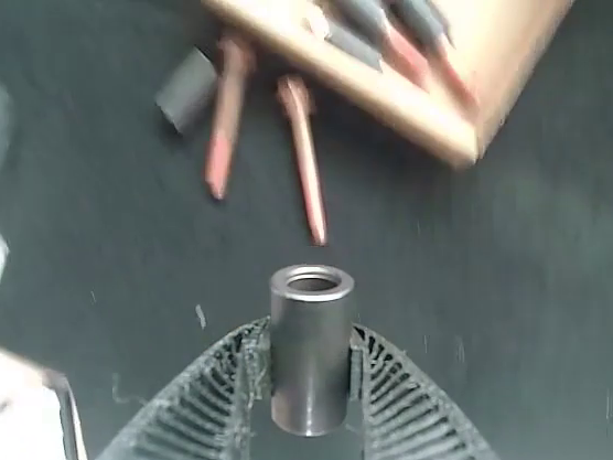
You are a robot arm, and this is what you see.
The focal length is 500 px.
1. Tell me how wide the dark grey sleeve is. Roughly is fine.
Roughly 2 centimetres.
2. Quick one: depth of the dark grey sleeve? Roughly is fine.
I'd estimate 12 centimetres.
3. How long is the dark grey sleeve please? Roughly is fine.
4 centimetres, roughly.
4. how far apart the cardboard box at [434, 110] and the dark grey sleeve at [310, 365]
Roughly is fine.
I get 17 centimetres.
5. I'd like the distance from the camera to the cardboard box. Roughly is fine.
It's about 24 centimetres away.
